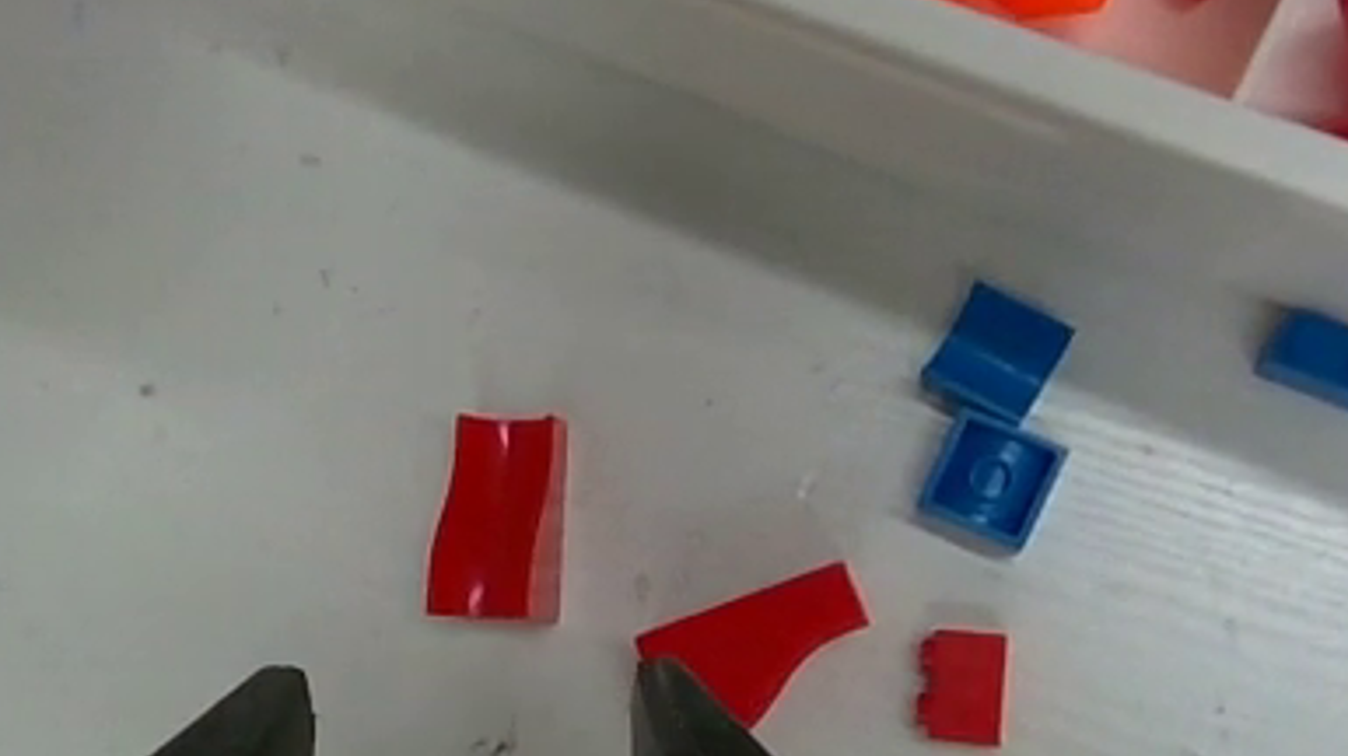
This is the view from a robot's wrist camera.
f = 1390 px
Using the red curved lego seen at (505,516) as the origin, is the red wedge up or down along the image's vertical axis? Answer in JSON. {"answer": "down"}
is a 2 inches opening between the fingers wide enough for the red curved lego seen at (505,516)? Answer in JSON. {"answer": true}
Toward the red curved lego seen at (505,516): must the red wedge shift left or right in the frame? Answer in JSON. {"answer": "left"}
